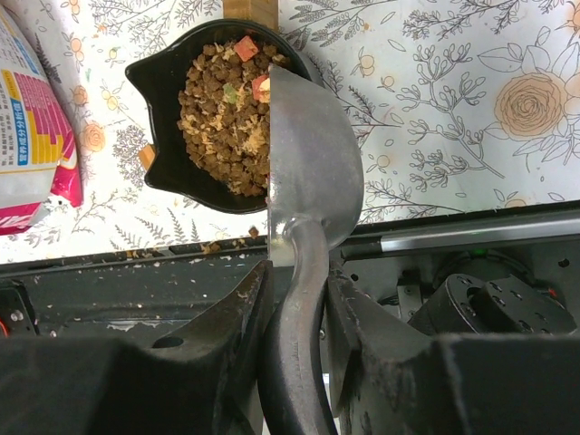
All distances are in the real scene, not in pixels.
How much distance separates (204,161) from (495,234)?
0.220 m

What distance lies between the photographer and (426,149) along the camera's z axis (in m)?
0.270

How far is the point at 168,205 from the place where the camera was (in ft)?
1.210

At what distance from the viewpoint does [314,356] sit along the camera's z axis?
95 millimetres

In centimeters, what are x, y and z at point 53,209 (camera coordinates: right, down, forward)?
(-25.7, -0.8, 42.9)

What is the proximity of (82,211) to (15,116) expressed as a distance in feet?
0.423

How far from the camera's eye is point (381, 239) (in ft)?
0.984

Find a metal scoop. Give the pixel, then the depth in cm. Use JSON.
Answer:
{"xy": [312, 173], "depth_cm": 14.7}

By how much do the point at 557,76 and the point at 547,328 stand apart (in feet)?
0.509

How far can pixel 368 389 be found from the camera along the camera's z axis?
0.189ft

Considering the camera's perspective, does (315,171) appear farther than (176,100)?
No

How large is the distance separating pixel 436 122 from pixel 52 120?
31.5 cm

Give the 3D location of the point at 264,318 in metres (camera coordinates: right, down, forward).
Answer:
(-0.008, 0.030, 0.115)

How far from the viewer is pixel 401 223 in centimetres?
29.7

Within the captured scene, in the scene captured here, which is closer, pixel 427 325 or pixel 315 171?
pixel 315 171

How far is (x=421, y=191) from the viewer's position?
0.279m

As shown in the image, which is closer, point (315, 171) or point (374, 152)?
point (315, 171)

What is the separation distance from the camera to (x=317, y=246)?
13.4cm
